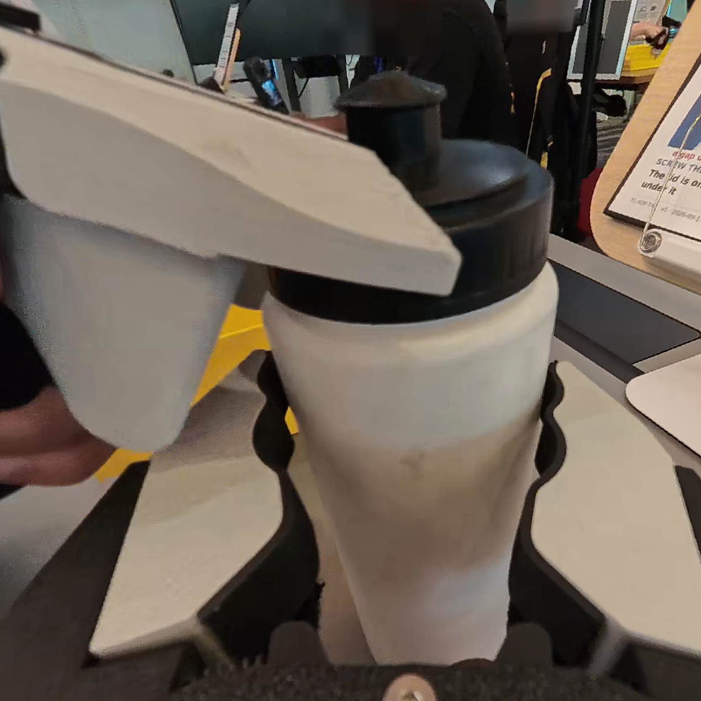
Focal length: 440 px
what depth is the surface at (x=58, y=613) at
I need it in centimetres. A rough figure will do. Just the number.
6
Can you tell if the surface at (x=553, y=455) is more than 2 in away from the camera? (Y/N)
Y.
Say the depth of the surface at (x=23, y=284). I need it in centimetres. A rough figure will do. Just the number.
8
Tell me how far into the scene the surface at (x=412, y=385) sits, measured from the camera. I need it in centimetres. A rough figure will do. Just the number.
9
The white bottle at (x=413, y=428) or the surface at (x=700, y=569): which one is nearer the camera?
surface at (x=700, y=569)
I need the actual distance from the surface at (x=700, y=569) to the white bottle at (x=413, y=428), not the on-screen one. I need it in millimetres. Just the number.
55
